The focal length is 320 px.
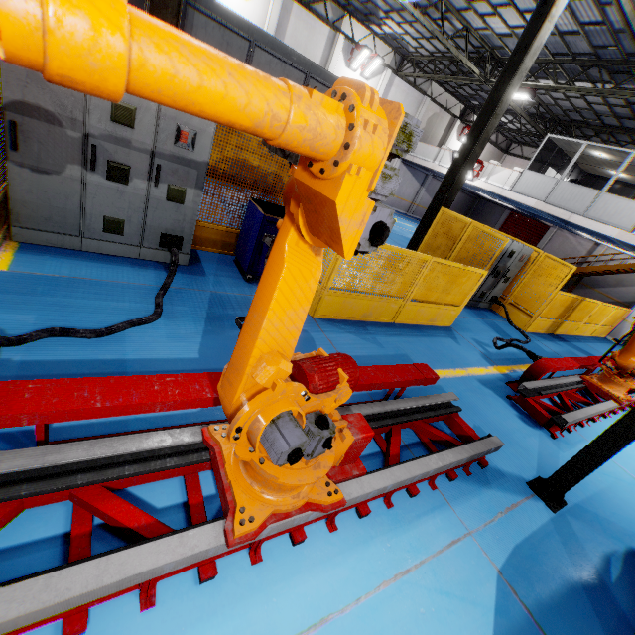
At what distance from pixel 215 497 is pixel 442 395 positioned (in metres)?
2.93

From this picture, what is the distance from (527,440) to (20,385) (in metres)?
5.80

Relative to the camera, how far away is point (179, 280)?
15.5 feet

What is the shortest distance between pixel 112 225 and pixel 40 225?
30.9 inches

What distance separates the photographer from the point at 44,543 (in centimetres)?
182

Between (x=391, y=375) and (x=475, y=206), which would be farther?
(x=475, y=206)

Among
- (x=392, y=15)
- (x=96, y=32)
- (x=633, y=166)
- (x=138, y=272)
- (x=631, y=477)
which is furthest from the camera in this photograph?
(x=392, y=15)

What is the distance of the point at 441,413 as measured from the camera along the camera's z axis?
3.87 metres

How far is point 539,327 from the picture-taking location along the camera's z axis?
1028 centimetres

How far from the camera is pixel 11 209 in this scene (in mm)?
3828

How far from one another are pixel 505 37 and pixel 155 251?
17820 mm

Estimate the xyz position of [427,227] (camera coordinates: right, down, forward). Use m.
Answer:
(3.27, -2.68, 9.48)

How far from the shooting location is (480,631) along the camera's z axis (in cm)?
230

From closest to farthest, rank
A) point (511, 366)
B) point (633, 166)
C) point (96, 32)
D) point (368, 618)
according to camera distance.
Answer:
1. point (96, 32)
2. point (368, 618)
3. point (511, 366)
4. point (633, 166)

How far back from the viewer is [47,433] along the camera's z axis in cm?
215

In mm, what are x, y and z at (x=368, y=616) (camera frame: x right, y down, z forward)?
(340, 1993, 2115)

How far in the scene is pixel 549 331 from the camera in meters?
10.9

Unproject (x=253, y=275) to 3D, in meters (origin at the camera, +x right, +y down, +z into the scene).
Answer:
(-1.18, -0.78, 5.85)

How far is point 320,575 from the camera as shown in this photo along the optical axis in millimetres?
2207

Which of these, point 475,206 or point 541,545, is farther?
point 475,206

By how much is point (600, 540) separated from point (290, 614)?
12.2 ft

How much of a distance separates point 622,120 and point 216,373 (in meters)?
24.3

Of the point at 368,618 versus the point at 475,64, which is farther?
the point at 475,64
